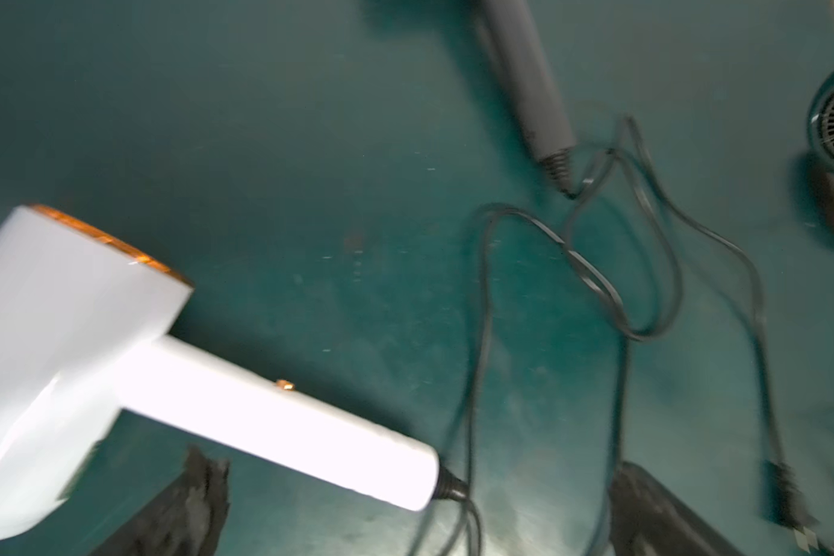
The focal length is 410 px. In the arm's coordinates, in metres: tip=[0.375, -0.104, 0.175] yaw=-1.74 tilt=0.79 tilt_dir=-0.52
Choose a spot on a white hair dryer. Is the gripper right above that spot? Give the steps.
White hair dryer: pixel (31, 382)
Where the gripper would land: (335, 425)
Error right in the image ~ -0.116 m
Error up in the image ~ 0.023 m
Image right, in the arm's axes = (cos(yaw), sin(yaw)) = (cos(-1.74), sin(-1.74)) = (-0.168, -0.986)
Image up, in the arm's axes = (-sin(yaw), cos(yaw)) = (0.986, -0.168)
Move = error right * image right + error up * image up = -0.116 * (-0.168, -0.986) + 0.023 * (0.986, -0.168) = (0.042, 0.111) m
Goal = tip + move = (0.375, -0.104) + (0.042, 0.111) = (0.417, 0.007) m
Length of the move = sqrt(0.042**2 + 0.111**2) = 0.119 m
Lined up (within 0.02 m)? 0.119 >= 0.02, so no
